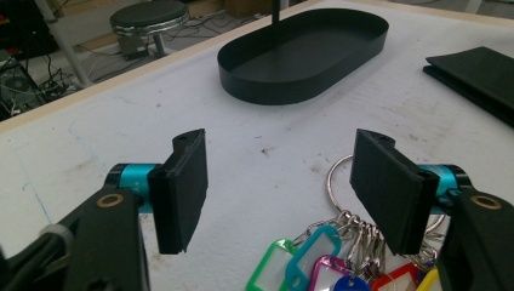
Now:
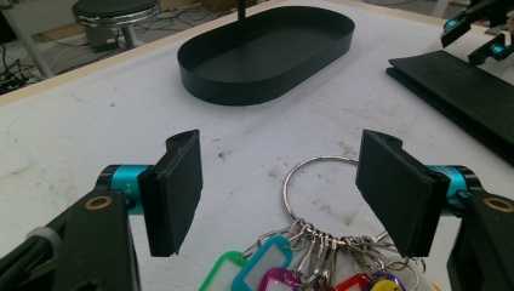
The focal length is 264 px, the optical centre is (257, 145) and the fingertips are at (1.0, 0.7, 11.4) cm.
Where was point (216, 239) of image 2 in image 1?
[265, 228]
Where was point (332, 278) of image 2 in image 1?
[382, 266]
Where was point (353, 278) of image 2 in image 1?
[404, 267]
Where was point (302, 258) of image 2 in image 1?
[351, 247]
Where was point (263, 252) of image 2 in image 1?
[314, 240]
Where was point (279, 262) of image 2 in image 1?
[329, 250]
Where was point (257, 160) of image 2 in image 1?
[299, 156]
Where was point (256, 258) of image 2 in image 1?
[307, 246]
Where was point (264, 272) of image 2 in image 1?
[316, 258]
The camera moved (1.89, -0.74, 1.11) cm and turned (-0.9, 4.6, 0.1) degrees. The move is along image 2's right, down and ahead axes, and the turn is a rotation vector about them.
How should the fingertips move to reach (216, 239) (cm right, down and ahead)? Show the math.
Match in image 1: (265, 228)
Lens distortion: small
With the camera's turn undone = (265, 228) rotated by (0.9, -4.6, -0.1) degrees = (244, 224)
Disparity in x = 244 - 216 = 28 px
Pixels from centre = 244 - 257 = -13 px
Depth = (focal length × move right - pixels from centre × move ahead) / disparity = (264 × 1.89 - (-13) × 1.11) / 28 = (498.96 - (-14.43)) / 28 = 513.39 / 28 = 18.3 cm
Right of the camera = (x - centre x) × depth / focal length = (216 - 257) × 18.3 / 264 = -2.8 cm
Down from the camera = (y - centre y) × depth / focal length = (239 - 145) × 18.3 / 264 = 6.5 cm
Offset = (right, down, depth) - fingertips = (-2.8, 6.5, 18.3) - (1.0, 0.7, 11.4) = (-3.8, 5.8, 6.9) cm
Is that point where the fingertips would close? no
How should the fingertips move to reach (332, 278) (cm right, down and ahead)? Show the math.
Match in image 1: (382, 266)
Lens distortion: small
With the camera's turn undone = (382, 266) rotated by (0.9, -4.6, -0.1) degrees = (356, 257)
Disparity in x = 356 - 332 = 24 px
Pixels from centre = 356 - 257 = 99 px
Depth = (focal length × move right - pixels from centre × move ahead) / disparity = (264 × 1.89 - 99 × 1.11) / 24 = (498.96 - 109.89) / 24 = 389.07 / 24 = 16.2 cm
Right of the camera = (x - centre x) × depth / focal length = (332 - 257) × 16.2 / 264 = 4.6 cm
Down from the camera = (y - centre y) × depth / focal length = (278 - 145) × 16.2 / 264 = 8.2 cm
Offset = (right, down, depth) - fingertips = (4.6, 8.2, 16.2) - (1.0, 0.7, 11.4) = (3.6, 7.5, 4.8) cm
Is that point where the fingertips would close? no
